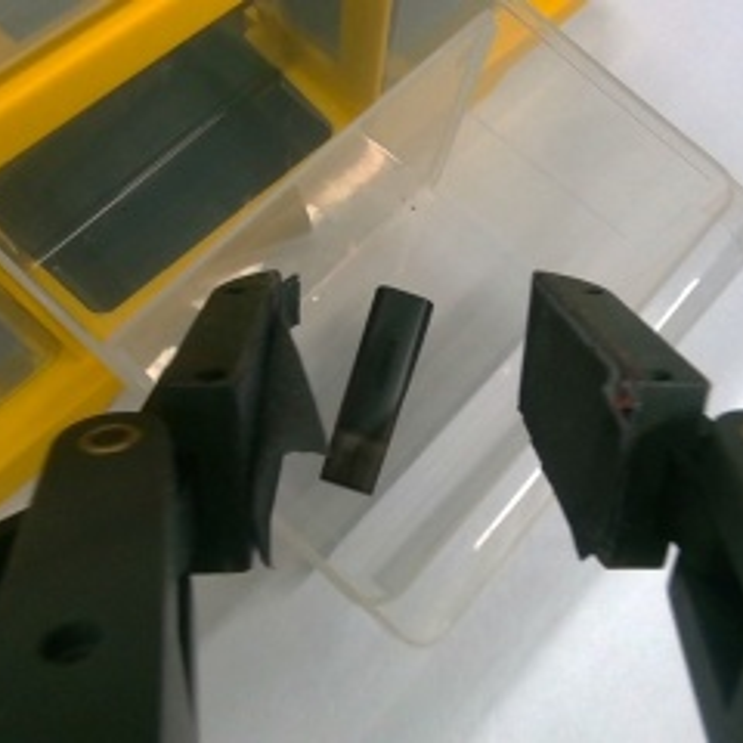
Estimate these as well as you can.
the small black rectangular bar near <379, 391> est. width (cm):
1.7
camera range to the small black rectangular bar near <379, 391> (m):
0.195
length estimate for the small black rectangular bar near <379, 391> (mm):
60
